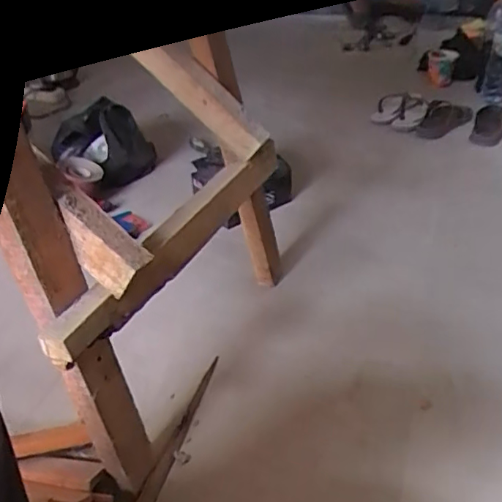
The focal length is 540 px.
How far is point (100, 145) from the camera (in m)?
1.359
